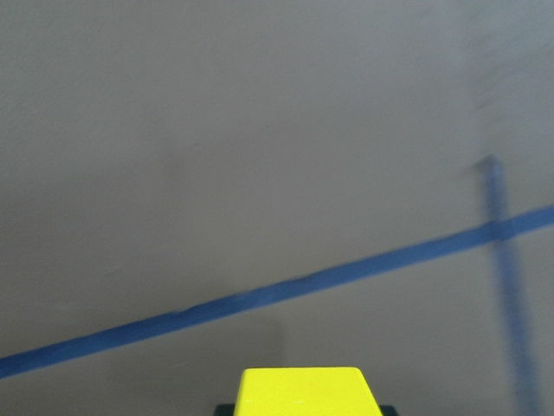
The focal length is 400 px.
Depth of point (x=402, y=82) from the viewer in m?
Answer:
0.206 meters
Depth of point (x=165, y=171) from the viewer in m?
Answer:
0.200 meters
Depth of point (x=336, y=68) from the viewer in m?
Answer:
0.204 meters
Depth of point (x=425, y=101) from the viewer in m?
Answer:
0.206 meters
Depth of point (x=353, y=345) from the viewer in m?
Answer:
0.205 meters
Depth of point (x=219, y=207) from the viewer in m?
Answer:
0.202 meters
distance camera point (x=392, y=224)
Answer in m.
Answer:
0.206 meters
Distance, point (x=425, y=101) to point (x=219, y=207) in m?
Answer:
0.118 meters
